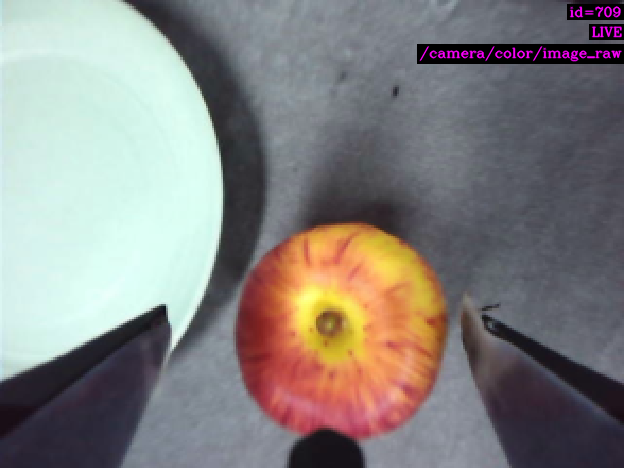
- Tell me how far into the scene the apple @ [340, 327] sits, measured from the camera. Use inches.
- ~5.3 inches.
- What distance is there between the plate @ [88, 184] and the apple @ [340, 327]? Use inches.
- ~5.6 inches.
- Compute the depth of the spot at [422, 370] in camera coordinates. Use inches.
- ~5.1 inches.
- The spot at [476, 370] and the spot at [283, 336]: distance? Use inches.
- ~2.2 inches.
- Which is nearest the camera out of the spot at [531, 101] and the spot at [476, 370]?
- The spot at [476, 370].
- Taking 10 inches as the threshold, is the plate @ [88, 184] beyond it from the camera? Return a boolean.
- False
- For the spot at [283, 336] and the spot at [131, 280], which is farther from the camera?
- The spot at [131, 280].
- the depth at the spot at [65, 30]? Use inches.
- ~7.9 inches.
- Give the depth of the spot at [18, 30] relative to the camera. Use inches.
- ~8.0 inches.
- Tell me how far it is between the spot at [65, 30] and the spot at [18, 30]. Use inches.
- ~1.0 inches.
